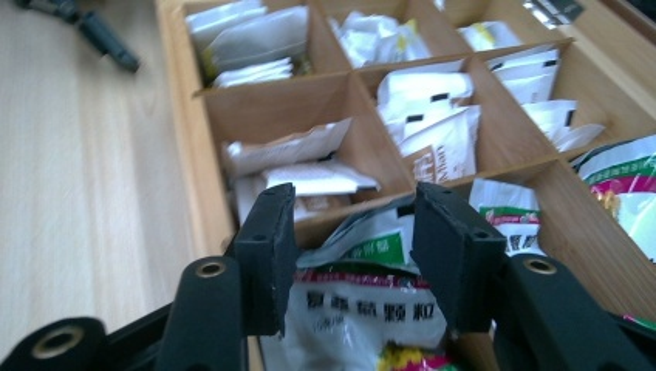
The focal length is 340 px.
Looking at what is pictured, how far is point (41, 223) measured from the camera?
18.0cm

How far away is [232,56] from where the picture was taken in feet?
0.606

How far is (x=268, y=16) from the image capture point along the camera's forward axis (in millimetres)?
178

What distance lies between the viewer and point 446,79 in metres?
0.173

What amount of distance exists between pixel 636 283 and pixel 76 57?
0.348 meters

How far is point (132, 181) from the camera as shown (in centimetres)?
19.9

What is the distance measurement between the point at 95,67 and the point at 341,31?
182mm

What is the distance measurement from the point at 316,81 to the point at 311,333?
0.107 meters

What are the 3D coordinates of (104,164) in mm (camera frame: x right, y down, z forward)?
(-135, -13, 202)

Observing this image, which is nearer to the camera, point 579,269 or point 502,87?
point 579,269

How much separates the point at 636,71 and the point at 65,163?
325mm

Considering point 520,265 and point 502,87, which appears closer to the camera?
point 520,265

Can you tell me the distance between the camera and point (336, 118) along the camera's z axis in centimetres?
17.6

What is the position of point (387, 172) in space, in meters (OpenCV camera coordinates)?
(0.025, -0.005, 0.141)

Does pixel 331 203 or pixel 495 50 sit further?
pixel 495 50

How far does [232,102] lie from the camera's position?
149 millimetres

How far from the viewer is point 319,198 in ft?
0.505

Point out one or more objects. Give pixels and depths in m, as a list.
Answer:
- packet (364, 308): 0.113 m
